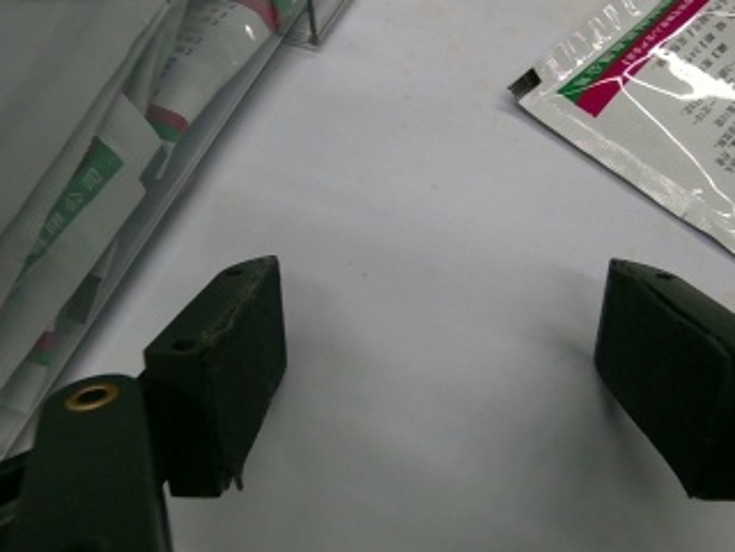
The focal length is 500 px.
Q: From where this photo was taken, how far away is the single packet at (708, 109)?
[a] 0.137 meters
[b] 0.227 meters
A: [a] 0.137 meters
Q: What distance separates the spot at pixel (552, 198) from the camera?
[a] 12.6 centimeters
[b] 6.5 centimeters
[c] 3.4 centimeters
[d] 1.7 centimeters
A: [a] 12.6 centimeters
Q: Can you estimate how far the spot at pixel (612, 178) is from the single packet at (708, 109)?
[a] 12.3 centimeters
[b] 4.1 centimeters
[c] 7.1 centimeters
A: [b] 4.1 centimeters
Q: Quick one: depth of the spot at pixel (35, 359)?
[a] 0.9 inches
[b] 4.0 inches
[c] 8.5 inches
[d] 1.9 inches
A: [b] 4.0 inches
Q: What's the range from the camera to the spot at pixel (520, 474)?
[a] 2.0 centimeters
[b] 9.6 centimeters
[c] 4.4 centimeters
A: [b] 9.6 centimeters
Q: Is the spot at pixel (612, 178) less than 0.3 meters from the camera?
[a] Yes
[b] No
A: [a] Yes
